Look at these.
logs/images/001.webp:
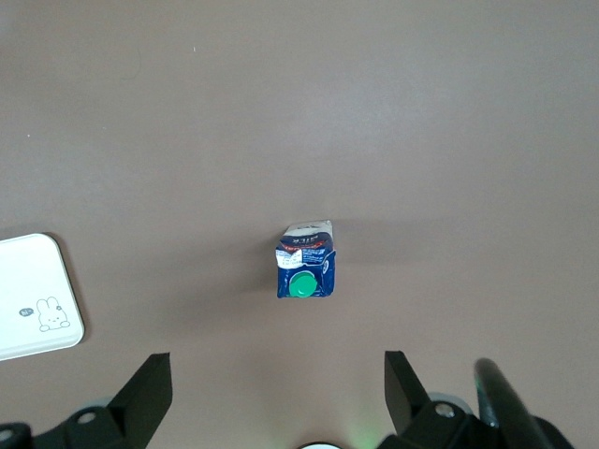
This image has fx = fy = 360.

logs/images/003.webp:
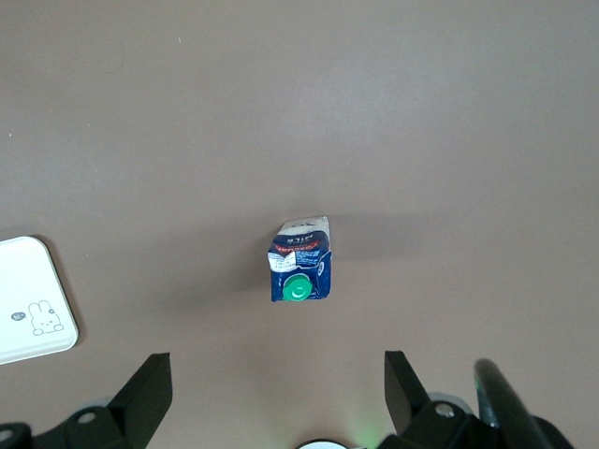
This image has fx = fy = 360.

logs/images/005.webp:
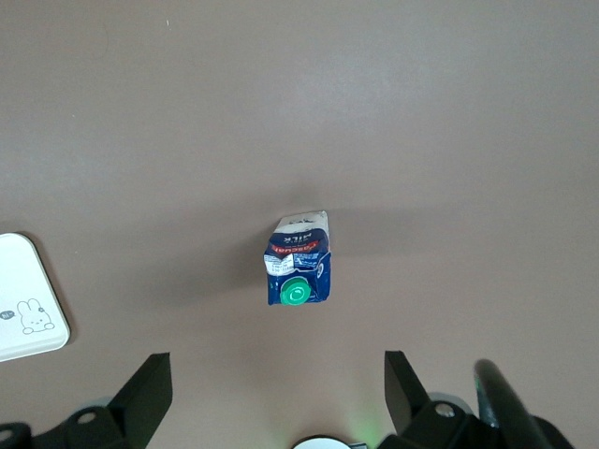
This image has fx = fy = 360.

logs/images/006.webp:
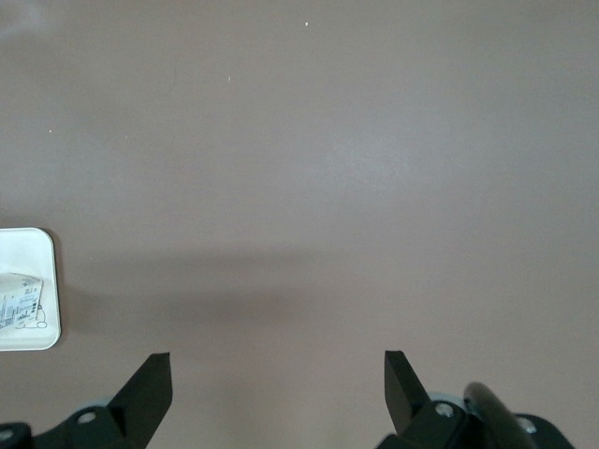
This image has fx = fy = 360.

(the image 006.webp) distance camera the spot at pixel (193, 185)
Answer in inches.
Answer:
around 24.4 in
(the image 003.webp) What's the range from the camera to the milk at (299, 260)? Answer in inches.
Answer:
around 16.5 in
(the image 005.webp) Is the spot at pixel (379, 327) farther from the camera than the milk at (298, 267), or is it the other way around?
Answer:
the spot at pixel (379, 327)
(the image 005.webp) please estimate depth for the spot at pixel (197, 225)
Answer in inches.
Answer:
around 23.3 in
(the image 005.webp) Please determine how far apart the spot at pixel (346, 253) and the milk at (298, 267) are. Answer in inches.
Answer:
around 8.6 in
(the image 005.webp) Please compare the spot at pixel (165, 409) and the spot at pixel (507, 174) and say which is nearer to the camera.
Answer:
the spot at pixel (165, 409)
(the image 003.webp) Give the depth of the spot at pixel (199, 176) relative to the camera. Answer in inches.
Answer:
around 23.6 in
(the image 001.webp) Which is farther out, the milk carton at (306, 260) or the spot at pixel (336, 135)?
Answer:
the spot at pixel (336, 135)
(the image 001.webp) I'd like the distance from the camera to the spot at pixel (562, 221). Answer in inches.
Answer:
around 24.4 in
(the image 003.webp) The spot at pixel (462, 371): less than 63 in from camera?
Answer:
yep
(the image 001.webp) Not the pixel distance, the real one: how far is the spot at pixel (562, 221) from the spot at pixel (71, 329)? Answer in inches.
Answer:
around 35.7 in
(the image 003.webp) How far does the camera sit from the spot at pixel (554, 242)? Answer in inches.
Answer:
around 23.9 in
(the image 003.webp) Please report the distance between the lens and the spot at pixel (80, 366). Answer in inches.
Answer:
around 26.8 in
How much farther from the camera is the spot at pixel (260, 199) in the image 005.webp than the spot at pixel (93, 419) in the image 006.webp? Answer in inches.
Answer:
18.8 in
